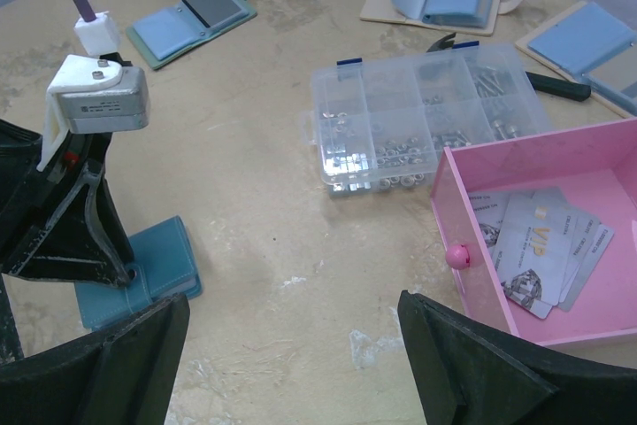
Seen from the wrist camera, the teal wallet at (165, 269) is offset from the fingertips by 11.1cm to the left.
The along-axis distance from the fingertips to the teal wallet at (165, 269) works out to 13.3cm.
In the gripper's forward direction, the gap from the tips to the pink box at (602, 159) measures 18.8cm.
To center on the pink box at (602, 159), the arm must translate right.
